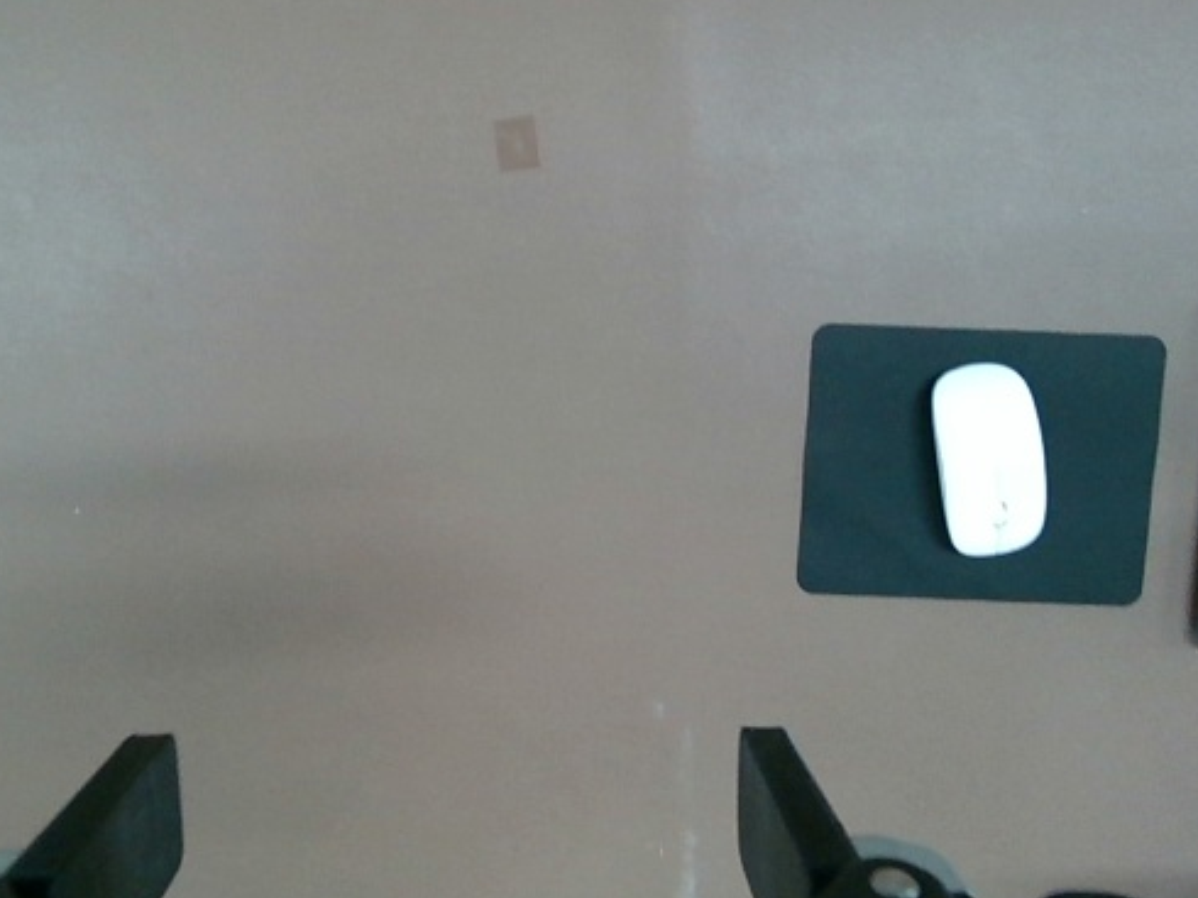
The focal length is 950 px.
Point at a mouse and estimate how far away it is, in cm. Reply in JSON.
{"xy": [986, 409], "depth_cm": 53.8}
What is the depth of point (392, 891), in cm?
60.1
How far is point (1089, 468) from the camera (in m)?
0.560
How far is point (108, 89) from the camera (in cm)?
55.2
